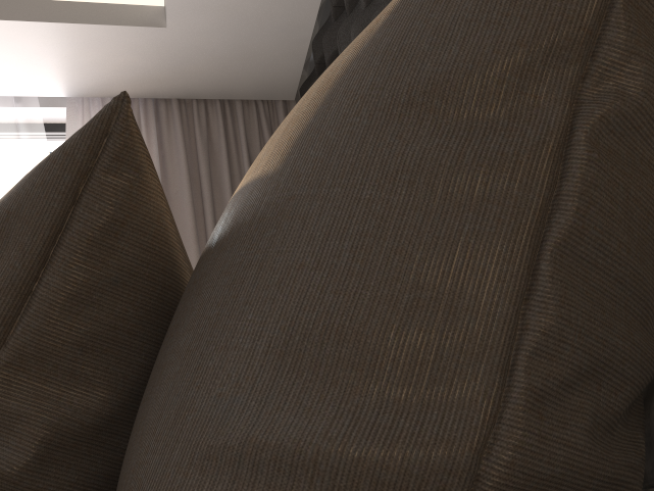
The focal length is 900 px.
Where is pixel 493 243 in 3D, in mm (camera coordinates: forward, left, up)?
(435, -81, 1)

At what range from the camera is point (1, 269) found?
595 mm

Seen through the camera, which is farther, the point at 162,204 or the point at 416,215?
the point at 162,204

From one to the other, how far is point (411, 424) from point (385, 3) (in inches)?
88.1

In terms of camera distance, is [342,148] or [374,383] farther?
[342,148]

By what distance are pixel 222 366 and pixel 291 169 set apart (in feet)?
0.39

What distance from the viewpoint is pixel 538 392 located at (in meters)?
0.42

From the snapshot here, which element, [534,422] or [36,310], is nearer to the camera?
[534,422]

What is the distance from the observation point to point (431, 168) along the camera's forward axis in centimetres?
46

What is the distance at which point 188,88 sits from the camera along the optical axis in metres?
3.71

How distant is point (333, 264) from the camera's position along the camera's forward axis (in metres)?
0.45

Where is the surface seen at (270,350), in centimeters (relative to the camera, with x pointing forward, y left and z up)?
(45, 3, -5)

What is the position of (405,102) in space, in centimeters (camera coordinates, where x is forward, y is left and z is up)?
(48, -4, 8)

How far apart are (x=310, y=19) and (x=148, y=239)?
2847 millimetres

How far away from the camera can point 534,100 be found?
0.46 metres

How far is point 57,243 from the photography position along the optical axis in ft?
1.96

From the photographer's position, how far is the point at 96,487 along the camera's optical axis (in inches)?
24.3

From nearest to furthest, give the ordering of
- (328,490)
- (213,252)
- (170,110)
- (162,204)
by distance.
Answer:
(328,490) < (213,252) < (162,204) < (170,110)

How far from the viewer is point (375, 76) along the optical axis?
50cm

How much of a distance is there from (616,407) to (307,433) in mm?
162

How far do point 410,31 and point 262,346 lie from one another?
0.19 meters

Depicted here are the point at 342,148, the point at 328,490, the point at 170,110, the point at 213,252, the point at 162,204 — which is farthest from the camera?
the point at 170,110

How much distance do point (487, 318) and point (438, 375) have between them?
0.04 metres
